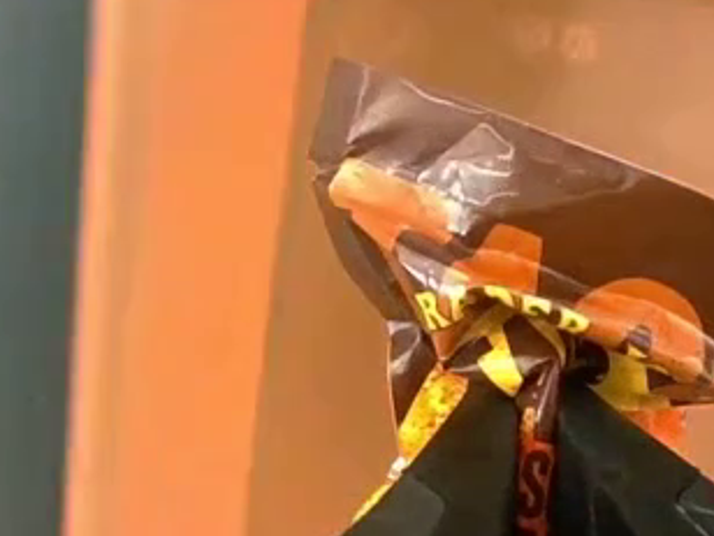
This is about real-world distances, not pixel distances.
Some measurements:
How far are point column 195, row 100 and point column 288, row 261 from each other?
39 mm
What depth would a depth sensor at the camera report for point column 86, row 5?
Around 166 mm.
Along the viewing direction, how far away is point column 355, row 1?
Somewhere near 153 mm.
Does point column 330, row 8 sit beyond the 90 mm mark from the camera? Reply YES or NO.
YES.
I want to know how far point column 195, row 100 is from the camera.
It's 165 mm away.
